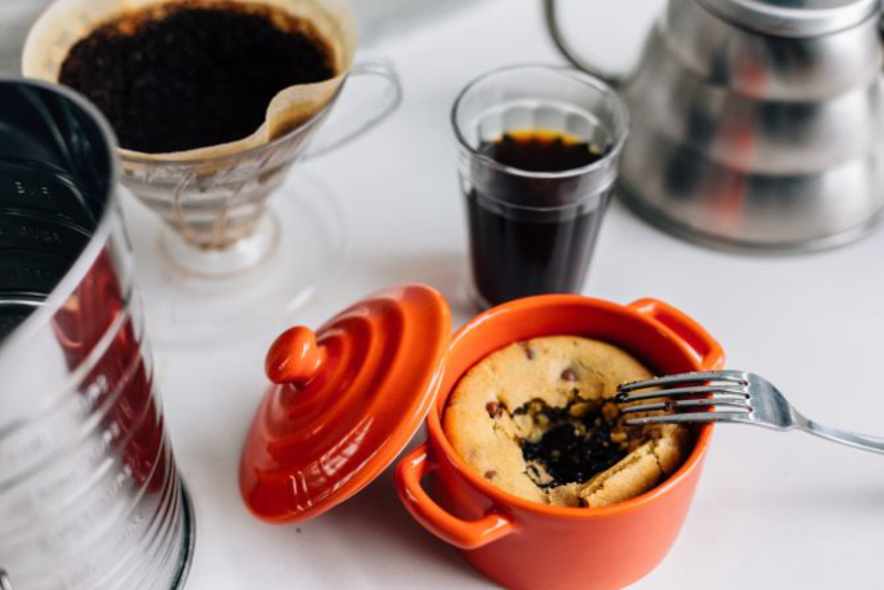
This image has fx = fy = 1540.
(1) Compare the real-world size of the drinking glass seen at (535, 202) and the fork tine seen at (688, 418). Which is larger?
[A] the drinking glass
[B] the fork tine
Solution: A
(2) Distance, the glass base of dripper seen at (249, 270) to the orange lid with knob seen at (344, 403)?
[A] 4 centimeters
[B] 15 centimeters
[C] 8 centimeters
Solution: B
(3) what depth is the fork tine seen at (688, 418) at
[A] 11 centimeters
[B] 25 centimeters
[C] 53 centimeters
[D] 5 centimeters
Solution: C
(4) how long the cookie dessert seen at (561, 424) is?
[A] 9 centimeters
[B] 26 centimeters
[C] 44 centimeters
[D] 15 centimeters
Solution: A
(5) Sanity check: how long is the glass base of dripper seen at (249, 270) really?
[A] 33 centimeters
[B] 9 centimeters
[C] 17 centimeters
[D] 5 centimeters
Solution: B
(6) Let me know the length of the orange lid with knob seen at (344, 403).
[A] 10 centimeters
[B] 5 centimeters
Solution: A
